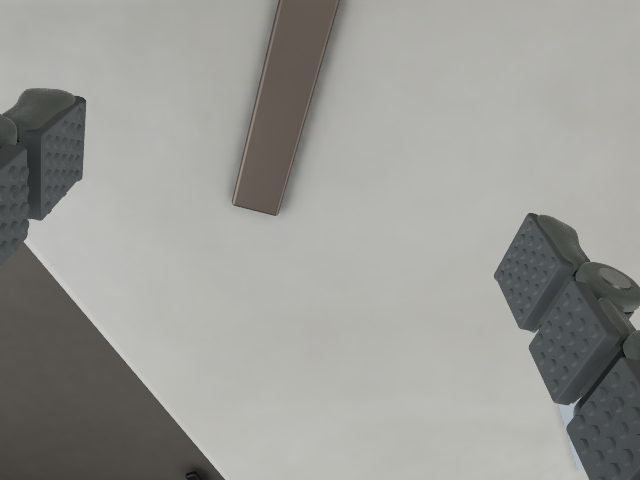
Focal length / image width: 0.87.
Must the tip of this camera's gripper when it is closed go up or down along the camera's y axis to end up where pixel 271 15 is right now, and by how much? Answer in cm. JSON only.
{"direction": "up", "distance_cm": 12.8}

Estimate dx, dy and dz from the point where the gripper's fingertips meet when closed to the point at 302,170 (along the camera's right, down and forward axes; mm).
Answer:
(-10, -38, 256)

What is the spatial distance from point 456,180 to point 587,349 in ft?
0.996

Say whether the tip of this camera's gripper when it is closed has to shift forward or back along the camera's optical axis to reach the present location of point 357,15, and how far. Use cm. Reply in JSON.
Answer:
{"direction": "forward", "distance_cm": 19.9}

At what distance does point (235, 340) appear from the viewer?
496 millimetres

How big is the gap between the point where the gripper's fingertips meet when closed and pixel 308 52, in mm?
229

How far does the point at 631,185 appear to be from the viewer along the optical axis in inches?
16.12

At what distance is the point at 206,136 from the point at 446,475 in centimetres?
43.9

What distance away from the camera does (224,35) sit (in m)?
0.355

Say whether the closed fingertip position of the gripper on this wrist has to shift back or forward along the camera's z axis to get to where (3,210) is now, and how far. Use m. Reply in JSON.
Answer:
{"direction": "back", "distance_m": 0.044}

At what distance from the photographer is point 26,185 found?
11.3cm

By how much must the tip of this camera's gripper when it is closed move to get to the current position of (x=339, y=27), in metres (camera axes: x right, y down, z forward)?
(0.015, -0.121, 0.203)

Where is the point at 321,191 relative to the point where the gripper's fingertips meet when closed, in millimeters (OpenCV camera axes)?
(4, -24, 266)

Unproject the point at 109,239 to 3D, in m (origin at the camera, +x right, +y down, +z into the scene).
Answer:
(-0.165, 0.000, 0.439)

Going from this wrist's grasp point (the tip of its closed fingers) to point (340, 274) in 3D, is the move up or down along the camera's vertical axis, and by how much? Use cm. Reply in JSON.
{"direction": "down", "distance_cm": 4.0}

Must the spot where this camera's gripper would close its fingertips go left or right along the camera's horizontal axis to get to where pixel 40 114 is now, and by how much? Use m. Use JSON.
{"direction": "left", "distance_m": 0.057}

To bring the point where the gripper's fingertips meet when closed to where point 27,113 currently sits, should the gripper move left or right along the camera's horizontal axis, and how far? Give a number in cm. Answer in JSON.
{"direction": "left", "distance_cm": 5.9}

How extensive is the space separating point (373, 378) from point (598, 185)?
0.253 metres

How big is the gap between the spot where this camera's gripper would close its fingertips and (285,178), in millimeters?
254

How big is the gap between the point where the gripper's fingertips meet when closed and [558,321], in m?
0.069
